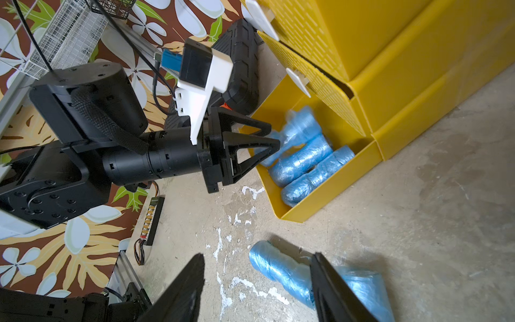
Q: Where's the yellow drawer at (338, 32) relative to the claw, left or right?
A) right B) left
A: A
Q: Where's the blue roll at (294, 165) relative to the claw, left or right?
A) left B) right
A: B
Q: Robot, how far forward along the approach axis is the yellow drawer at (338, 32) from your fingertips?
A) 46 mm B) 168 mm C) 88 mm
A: A
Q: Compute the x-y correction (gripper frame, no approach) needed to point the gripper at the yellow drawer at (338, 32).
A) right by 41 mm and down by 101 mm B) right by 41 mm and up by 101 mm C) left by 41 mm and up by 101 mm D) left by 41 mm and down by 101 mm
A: B
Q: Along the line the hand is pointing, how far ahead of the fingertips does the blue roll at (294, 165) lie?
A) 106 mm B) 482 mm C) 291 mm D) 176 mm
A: D
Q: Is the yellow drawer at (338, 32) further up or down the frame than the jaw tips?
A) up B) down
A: A
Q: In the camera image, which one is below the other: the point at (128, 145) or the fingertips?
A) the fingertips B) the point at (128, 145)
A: A
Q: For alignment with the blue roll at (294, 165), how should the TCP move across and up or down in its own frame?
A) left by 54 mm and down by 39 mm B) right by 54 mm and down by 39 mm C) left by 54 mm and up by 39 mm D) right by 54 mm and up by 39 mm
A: B
